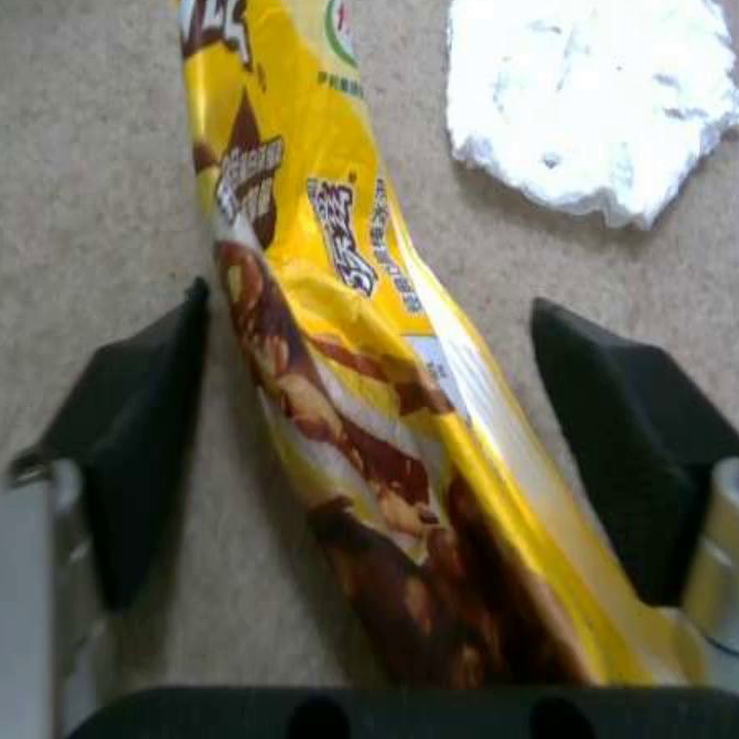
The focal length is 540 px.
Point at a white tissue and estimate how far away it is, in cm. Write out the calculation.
Location: (593, 89)
Endpoints: (447, 36), (722, 131)
Size in the image = √((722 - 447)² + (131 - 36)²) = 291 px
True size ≈ 10.9 cm
Depth = focal length × true size / size in the image = 540 × 10.9 / 291 = 20.2 cm
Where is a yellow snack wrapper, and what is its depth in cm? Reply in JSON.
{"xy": [307, 189], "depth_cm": 12.9}
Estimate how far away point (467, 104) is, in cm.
18.4
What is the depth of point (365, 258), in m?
0.13
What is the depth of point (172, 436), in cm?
10.5
